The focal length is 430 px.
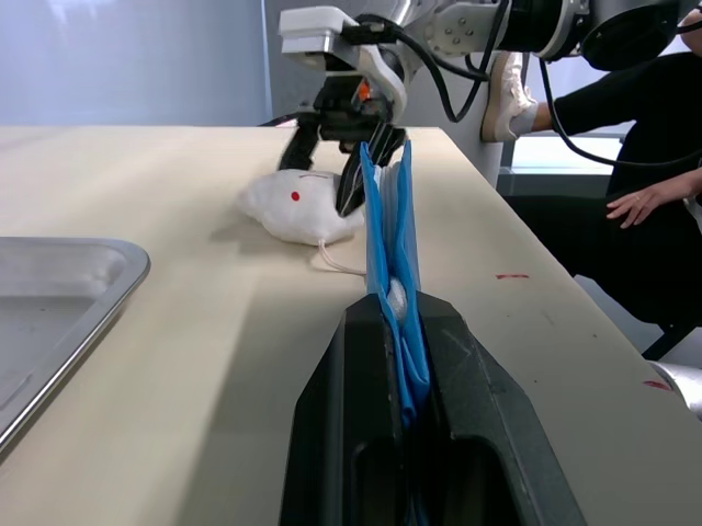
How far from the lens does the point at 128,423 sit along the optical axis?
16.0 centimetres

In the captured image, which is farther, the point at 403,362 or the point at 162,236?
the point at 162,236

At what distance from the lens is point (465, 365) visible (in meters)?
0.065

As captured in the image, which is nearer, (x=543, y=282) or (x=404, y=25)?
(x=543, y=282)

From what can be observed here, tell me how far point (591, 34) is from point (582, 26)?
1.0cm

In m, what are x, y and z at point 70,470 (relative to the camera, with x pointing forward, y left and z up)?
(0.142, 0.095, -0.070)

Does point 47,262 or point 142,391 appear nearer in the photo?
point 142,391

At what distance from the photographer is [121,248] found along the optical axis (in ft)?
0.806

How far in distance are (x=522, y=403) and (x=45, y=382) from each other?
0.161 metres

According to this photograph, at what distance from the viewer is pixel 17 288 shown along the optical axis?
24.8 centimetres

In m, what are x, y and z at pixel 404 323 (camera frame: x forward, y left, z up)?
(0.076, -0.009, -0.011)

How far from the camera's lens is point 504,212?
1.174 ft

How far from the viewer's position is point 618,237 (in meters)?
0.876

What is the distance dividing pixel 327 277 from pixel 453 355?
19.4 cm

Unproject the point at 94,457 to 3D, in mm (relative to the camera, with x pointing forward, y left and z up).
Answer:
(147, 90, -67)

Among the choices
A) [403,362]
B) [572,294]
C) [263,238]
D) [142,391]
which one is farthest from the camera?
[263,238]

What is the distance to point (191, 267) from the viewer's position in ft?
0.884

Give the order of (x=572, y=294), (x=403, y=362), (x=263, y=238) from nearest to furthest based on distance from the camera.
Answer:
(x=403, y=362) → (x=572, y=294) → (x=263, y=238)

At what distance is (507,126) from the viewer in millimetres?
1175

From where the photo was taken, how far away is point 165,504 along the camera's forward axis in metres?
0.132

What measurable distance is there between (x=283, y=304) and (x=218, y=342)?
42 millimetres

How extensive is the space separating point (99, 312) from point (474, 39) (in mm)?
309

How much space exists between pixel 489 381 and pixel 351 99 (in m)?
0.284
